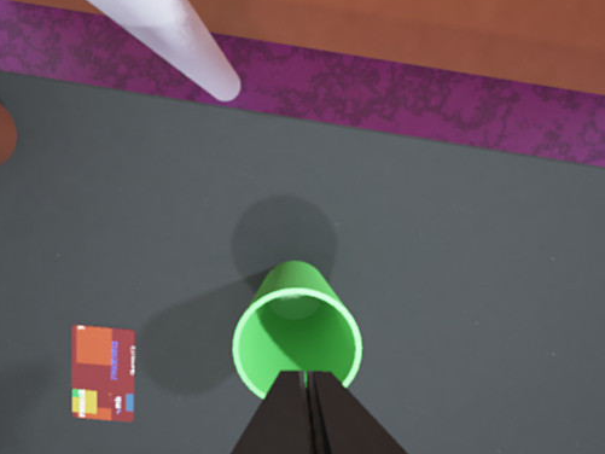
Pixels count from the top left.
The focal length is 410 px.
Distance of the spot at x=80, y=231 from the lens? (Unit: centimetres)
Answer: around 32.1 centimetres
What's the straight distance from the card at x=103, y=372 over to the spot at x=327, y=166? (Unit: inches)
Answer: around 10.2 inches
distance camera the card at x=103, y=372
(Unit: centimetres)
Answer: around 34.3 centimetres
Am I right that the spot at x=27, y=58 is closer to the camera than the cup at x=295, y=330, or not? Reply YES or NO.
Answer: NO
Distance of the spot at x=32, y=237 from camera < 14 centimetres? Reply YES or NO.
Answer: NO
